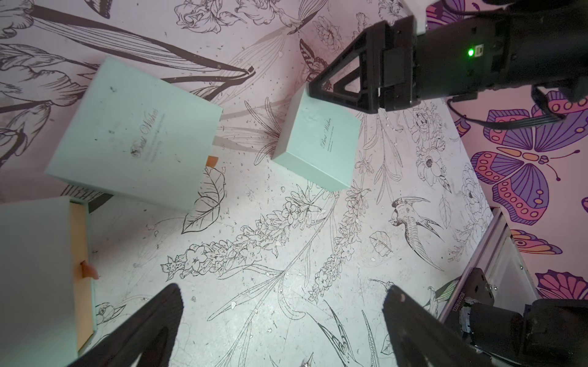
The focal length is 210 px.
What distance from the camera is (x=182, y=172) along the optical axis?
163mm

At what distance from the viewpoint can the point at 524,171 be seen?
457 mm

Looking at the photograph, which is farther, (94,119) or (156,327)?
(94,119)

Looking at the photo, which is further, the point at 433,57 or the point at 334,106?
the point at 334,106

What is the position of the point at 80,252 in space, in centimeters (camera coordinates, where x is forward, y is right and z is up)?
(14.0, -13.8, -4.6)

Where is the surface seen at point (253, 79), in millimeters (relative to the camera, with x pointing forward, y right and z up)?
(252, -37, 116)

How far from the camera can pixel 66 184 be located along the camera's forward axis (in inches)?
6.17

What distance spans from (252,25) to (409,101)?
213 millimetres

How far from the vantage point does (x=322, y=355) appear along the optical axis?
0.748 feet

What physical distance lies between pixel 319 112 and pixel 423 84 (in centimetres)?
10.2

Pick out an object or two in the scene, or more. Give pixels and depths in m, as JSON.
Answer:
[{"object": "small mint-green cardboard jewelry box", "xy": [317, 146], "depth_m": 0.232}]

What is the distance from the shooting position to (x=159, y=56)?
8.12 inches

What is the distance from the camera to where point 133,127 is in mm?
154

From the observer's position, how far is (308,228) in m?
0.250

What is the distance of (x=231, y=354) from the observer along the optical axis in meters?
0.187

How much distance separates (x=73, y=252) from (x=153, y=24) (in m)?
0.207

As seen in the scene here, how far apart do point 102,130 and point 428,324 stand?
8.18 inches
